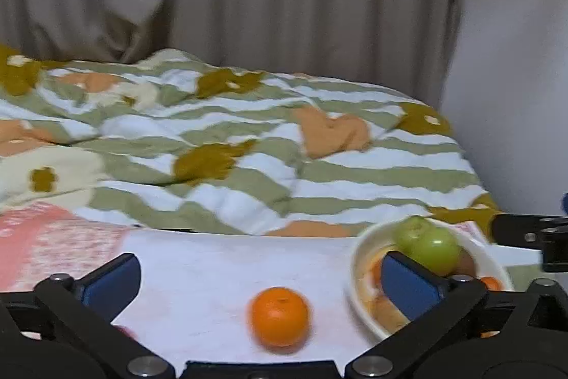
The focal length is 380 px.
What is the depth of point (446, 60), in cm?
129.1
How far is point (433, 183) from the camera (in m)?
0.85
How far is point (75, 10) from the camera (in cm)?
121.2
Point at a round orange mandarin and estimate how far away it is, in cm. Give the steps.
Position in the image: (278, 316)
Endpoints: (246, 319), (312, 322)
Apparent span = sqrt((312 - 246)**2 + (322 - 319)**2) = 66 px
Actual span ~ 5.9 cm
Depth = focal length * actual span / apparent span = 380 * 5.9 / 66 = 34.0 cm
